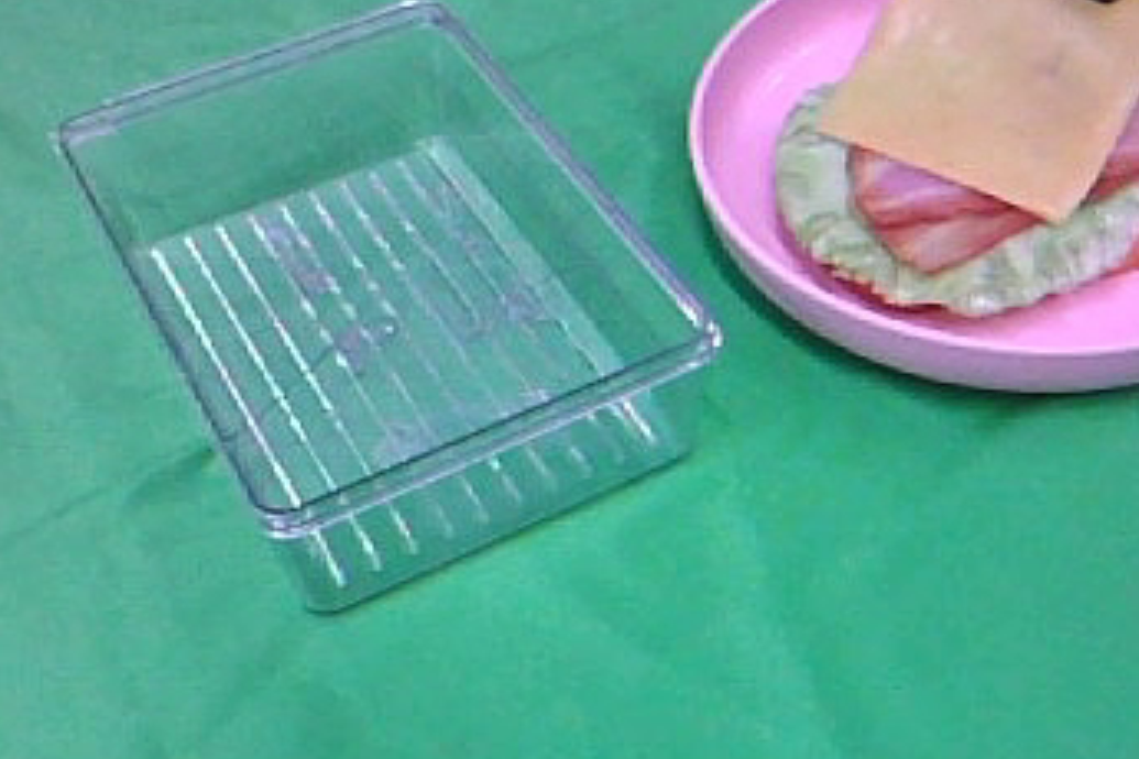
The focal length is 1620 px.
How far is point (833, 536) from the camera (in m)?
0.45
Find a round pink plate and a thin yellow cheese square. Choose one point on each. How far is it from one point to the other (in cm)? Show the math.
Round pink plate: pixel (1127, 328), depth ≈ 49.1 cm
Thin yellow cheese square: pixel (995, 77), depth ≈ 48.3 cm
Offset across the image ≈ 8.4 cm
Depth offset = 49.1 - 48.3 = 0.8 cm
Total distance = √(offset across the image² + depth offset²) = √(8.4² + 0.8²) = 8.4 cm
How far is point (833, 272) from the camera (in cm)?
49.5
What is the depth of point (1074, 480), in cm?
45.9
